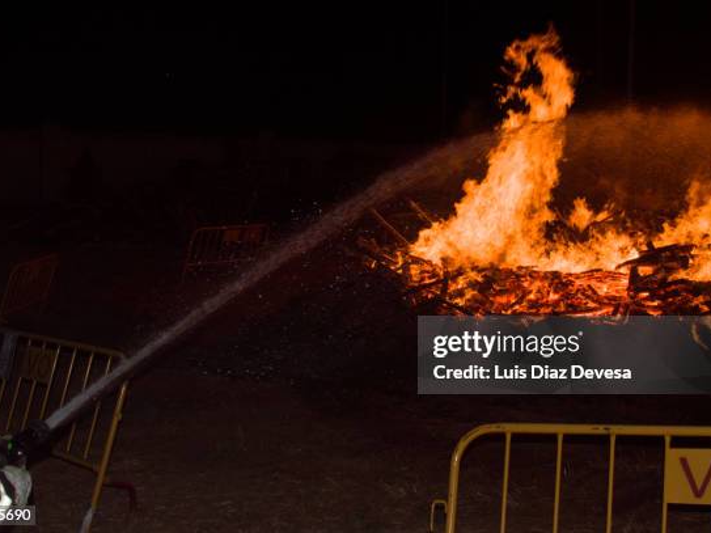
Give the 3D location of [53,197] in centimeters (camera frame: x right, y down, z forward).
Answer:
(-737, -169, 2355)

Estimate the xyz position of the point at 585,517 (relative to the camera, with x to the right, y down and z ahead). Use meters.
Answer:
(1.32, 1.44, 5.58)

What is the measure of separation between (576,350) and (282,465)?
321cm

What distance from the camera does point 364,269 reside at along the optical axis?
32.6 feet

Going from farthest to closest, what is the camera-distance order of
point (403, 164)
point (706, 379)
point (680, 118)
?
point (403, 164) → point (680, 118) → point (706, 379)

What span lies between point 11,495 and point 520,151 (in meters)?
7.92

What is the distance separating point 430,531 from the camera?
468 centimetres

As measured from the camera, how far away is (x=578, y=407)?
312 inches

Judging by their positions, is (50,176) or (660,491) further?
(50,176)

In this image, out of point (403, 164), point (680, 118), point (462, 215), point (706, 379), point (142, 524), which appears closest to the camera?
point (142, 524)

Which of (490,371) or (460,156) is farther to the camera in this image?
(460,156)

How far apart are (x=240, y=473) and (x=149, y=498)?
0.70 meters

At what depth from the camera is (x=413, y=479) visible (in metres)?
6.19

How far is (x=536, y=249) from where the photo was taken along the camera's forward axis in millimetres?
9628

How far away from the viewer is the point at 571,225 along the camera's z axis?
973cm

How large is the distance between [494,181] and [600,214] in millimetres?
1160

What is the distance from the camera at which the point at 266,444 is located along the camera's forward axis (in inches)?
271

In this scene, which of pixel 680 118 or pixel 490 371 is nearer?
pixel 490 371

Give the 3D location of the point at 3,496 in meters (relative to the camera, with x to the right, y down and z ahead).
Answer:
(-1.16, 0.76, 3.19)

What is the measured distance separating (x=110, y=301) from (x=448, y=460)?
687 cm

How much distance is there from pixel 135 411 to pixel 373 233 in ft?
12.6

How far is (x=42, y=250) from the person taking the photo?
674 inches

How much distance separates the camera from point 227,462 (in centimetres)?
645
